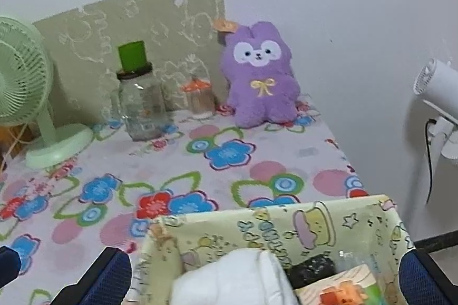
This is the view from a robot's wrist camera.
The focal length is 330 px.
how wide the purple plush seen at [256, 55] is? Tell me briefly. Probably around 12.2 centimetres.
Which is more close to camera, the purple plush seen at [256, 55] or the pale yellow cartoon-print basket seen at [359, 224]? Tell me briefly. Pretty sure it's the pale yellow cartoon-print basket.
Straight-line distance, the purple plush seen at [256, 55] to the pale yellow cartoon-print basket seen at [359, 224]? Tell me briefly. Around 43.1 centimetres.
